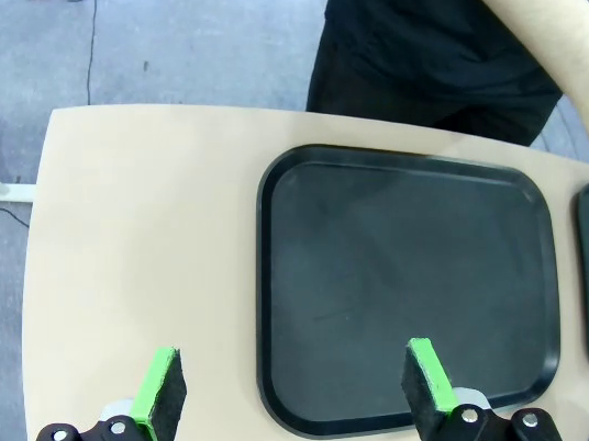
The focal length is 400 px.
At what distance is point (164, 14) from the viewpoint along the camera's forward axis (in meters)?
1.405

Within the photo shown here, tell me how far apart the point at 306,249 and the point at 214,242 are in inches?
3.23

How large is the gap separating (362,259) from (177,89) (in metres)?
1.191

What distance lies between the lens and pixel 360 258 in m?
0.367

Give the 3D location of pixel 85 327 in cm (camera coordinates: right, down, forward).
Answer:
(-18.3, 9.1, 30.5)

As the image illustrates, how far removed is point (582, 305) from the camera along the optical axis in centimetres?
41.4

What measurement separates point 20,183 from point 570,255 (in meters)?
1.500

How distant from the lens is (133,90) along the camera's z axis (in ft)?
4.271

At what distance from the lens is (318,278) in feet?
1.162

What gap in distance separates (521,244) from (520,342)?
11.3cm

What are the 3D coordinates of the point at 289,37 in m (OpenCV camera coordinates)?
(-0.019, -0.729, 1.474)

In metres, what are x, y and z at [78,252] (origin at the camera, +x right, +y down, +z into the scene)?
(-0.193, 0.027, 0.320)

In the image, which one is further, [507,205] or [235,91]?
[235,91]

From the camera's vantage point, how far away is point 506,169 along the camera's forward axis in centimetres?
41.7

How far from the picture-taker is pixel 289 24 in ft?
4.898

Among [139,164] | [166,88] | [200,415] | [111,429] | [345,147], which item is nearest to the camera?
[111,429]

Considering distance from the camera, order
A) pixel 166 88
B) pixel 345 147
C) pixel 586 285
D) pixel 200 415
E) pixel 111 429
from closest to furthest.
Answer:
pixel 111 429 → pixel 200 415 → pixel 345 147 → pixel 586 285 → pixel 166 88

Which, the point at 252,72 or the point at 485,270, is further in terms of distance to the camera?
the point at 252,72

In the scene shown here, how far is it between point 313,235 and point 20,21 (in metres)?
1.779

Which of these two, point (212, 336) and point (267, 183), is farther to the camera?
point (267, 183)

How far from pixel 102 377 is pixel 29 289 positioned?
0.106 meters

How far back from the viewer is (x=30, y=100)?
1224 mm

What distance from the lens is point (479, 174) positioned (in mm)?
415
